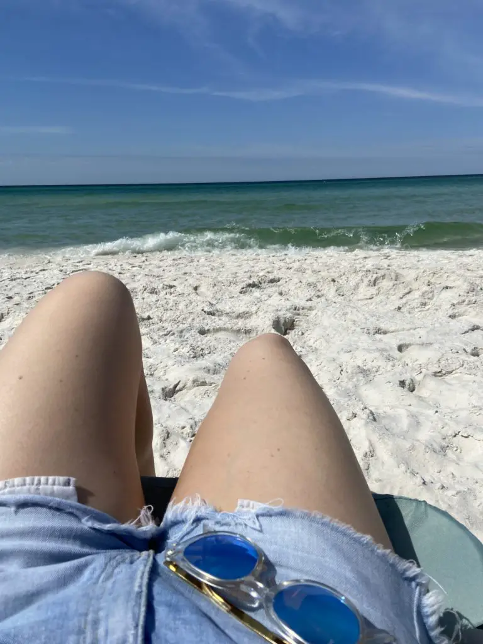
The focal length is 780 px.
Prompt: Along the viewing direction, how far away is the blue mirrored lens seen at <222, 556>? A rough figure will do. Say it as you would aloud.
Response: forty-nine centimetres

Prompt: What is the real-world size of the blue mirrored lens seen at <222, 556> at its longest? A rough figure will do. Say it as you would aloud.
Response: five centimetres

